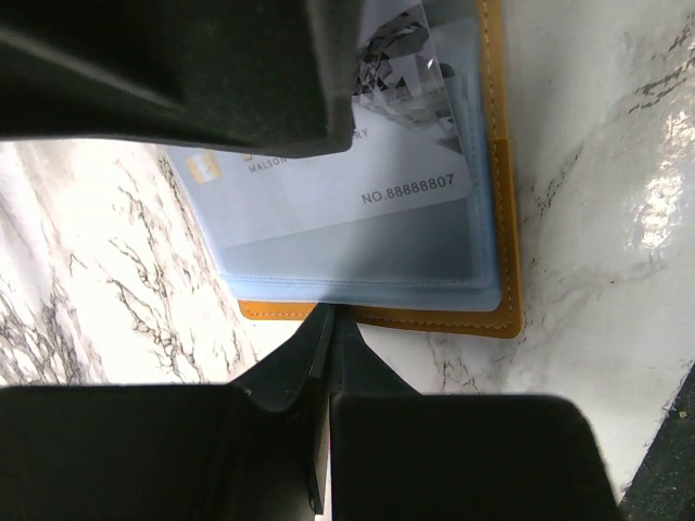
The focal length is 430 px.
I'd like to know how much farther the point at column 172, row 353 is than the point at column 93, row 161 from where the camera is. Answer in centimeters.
4.6 cm
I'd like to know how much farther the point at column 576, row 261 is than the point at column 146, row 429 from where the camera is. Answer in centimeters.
8.0 cm
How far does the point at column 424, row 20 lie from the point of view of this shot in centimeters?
8.7 cm
